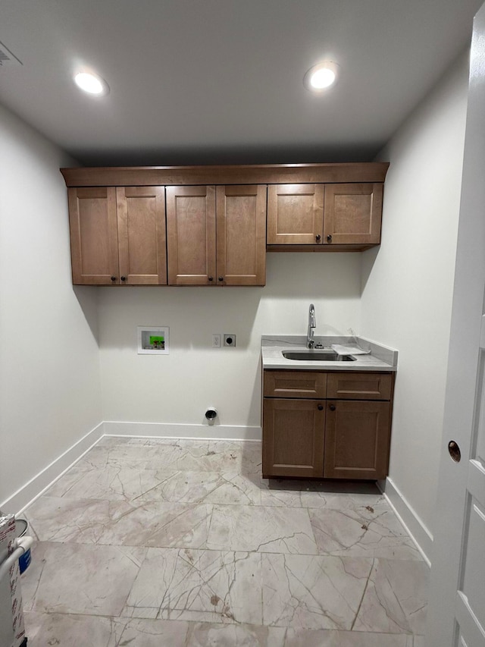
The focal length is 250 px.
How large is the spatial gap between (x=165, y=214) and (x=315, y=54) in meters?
1.31

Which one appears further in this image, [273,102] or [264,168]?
[264,168]

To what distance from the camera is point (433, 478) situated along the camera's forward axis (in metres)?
1.33

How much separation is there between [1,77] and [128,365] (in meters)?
2.06

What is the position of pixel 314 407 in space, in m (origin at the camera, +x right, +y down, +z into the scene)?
(0.50, 0.59, 1.77)

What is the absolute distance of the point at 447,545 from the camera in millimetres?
785

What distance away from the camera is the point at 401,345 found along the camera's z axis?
1649mm

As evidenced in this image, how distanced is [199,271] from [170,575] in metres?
1.84

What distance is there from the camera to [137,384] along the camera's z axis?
248 centimetres

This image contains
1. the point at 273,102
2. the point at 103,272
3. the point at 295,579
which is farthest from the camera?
the point at 103,272

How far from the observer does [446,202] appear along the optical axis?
1.26 m

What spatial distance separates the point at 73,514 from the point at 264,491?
1254 millimetres

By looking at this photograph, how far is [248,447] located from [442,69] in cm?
282

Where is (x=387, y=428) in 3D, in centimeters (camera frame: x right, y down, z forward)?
(101, 72, 174)

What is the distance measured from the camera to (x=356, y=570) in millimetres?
1278

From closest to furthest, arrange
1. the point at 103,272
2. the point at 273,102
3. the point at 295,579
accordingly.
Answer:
the point at 295,579 → the point at 273,102 → the point at 103,272

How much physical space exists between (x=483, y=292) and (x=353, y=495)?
1730mm

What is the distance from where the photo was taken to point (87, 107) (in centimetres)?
152

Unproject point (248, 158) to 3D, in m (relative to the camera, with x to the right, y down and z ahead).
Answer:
(0.05, -1.36, 2.07)

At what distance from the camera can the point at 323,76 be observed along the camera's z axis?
1.29 meters

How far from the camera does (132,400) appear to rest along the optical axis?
8.19 feet

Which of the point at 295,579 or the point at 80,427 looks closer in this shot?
the point at 295,579

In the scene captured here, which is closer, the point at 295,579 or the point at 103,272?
the point at 295,579
